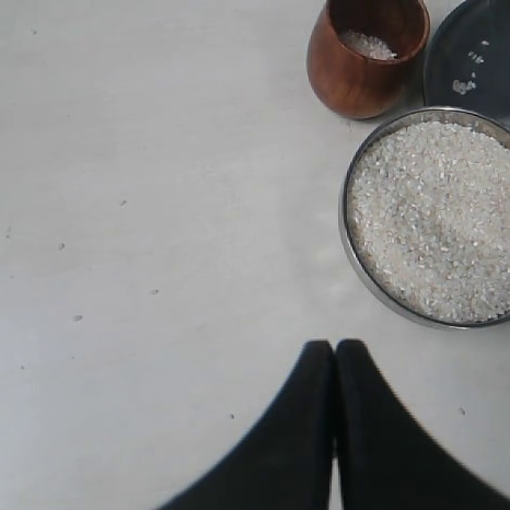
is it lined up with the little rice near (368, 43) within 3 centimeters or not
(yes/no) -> no
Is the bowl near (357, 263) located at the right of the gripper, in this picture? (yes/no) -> yes
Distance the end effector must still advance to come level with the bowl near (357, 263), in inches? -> 6.8
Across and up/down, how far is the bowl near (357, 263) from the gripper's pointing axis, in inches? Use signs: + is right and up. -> (0.6, -1.8)
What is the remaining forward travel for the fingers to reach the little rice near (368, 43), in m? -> 0.307
